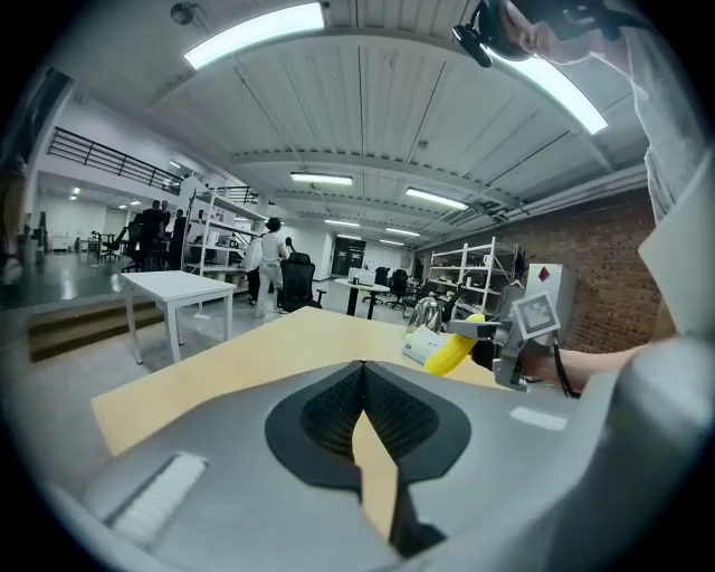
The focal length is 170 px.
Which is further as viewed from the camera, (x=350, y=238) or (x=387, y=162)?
(x=350, y=238)

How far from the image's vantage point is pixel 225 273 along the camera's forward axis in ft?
8.57

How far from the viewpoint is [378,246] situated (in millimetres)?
5323

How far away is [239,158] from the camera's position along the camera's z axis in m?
2.38

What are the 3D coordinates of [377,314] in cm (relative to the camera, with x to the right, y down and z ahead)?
(41.2, 74.8, 383.7)

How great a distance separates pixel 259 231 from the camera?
3.85 m

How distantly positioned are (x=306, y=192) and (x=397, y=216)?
2.67 m

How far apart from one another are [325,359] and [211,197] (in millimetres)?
3044

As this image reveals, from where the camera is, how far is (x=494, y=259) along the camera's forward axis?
9.114 ft

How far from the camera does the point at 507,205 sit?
2302mm

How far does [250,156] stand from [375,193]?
2.78 m

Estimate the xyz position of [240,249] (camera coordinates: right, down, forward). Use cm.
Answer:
(-237.0, -65.2, 294.2)

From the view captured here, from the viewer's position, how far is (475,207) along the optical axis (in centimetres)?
292.4

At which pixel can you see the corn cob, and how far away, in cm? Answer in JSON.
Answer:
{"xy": [451, 351], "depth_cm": 29.1}

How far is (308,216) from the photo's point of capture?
493.4 cm

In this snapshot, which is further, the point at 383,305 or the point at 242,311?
the point at 383,305

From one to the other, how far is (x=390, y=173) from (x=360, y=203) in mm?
1533
